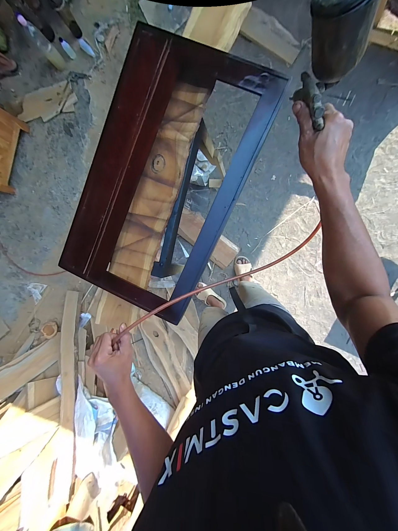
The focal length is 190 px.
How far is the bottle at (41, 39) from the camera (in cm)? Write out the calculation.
Endpoints: (18, 14), (64, 69)
Real size ≈ 41.8 cm
Size in the image = √((64 − 18)² + (69 − 14)²) = 72 px
Distance = focal length × real size / size in the image = 190 × 41.8 / 72 = 110.3 cm
